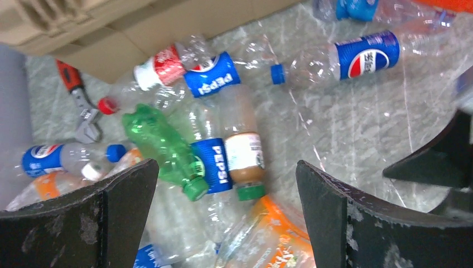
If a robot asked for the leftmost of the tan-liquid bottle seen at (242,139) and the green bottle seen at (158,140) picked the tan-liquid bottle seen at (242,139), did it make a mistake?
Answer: yes
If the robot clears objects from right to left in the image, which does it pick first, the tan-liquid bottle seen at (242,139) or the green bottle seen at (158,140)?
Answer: the tan-liquid bottle
